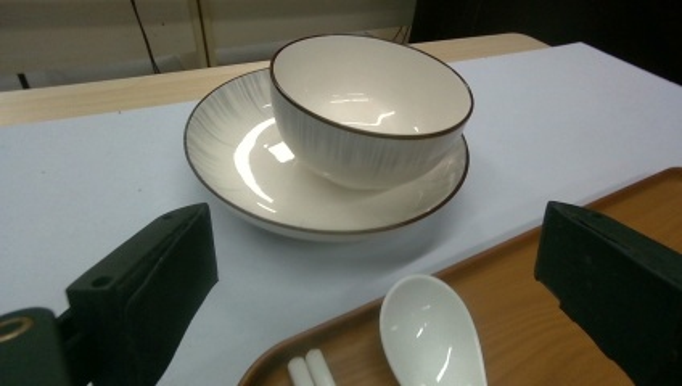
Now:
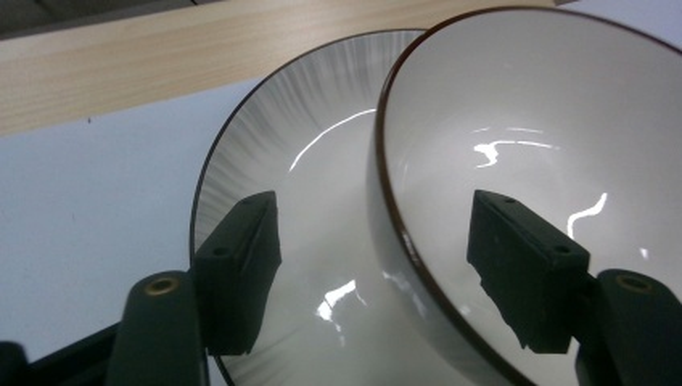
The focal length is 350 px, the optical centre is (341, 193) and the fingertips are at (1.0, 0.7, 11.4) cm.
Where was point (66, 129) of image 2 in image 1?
[106, 115]
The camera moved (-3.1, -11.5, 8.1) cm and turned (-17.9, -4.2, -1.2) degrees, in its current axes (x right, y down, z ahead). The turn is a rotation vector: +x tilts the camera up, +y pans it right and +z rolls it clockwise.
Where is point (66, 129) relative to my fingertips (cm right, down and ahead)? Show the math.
Match in image 1: (106, 115)
Lens distortion: small
Without the rotation = (106, 115) rotated by (17.9, 4.2, 1.2) degrees = (117, -11)
Shift in y = -11 - 129 = -140 px
Pixels from centre = -11 - 193 = -204 px
Depth = (focal length · move down - pixels from centre · move ahead) / shift = (350 · (-11.5) - (-204) · 8.1) / (-140) = (-4025 - (-1652.4)) / (-140) = -2372.6 / (-140) = 16.9 cm
Right of the camera = (x - centre x) · depth / focal length = (66 - 341) · 16.9 / 350 = -13.3 cm
Down from the camera = (y - centre y) · depth / focal length = (129 - 193) · 16.9 / 350 = -3.1 cm
Offset = (right, down, depth) - fingertips = (-13.3, -3.1, 16.9) - (1.0, 0.7, 11.4) = (-14.3, -3.8, 5.5) cm
Would closing now pinch that exact spot? no
